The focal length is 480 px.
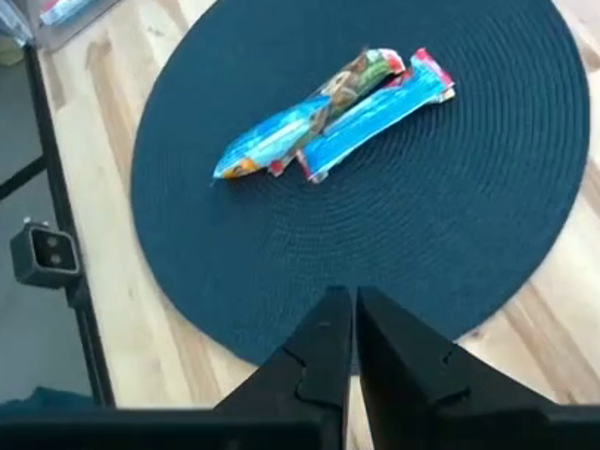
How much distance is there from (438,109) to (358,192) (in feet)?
0.278

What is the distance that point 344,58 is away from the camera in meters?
0.400

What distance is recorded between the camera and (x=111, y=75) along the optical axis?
1.686 ft

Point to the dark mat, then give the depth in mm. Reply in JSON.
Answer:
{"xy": [466, 247], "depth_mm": 319}

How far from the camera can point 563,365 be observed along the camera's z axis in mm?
280

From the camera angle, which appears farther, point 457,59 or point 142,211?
point 142,211

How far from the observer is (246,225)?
39.3 centimetres

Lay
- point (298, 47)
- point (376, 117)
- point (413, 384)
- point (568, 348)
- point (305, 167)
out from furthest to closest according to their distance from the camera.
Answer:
point (298, 47) → point (305, 167) → point (376, 117) → point (568, 348) → point (413, 384)

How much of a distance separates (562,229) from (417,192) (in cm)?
9.7

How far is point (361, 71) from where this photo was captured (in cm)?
36.4

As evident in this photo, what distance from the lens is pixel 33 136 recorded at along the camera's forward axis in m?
1.867

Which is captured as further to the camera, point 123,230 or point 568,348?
point 123,230

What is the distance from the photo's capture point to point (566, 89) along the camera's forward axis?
1.049ft

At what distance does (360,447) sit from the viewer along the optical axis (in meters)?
0.315

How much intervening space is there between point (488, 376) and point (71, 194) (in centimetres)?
49.8

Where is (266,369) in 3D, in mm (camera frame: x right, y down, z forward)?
(-5, 20, 68)

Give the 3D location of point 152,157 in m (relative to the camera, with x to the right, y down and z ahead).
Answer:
(-0.138, -0.064, 0.454)

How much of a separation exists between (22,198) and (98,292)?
1.597m
